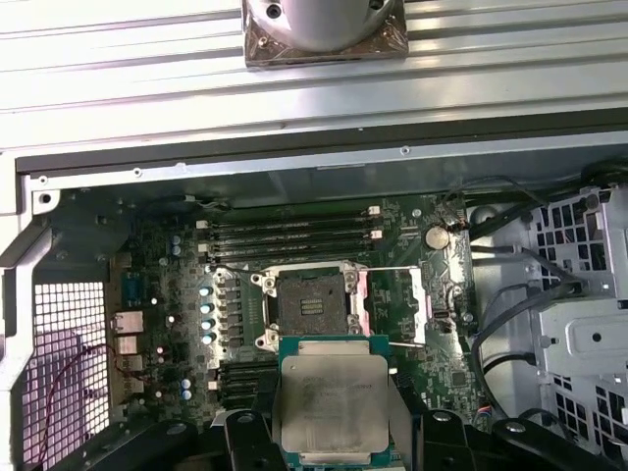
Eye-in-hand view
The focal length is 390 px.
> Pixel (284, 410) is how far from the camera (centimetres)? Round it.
The depth is 16 centimetres.
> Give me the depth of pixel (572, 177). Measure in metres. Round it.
Maybe 0.32 metres.
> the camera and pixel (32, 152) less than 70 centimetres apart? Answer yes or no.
Yes.
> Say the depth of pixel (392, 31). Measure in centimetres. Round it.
Somewhere near 37 centimetres.
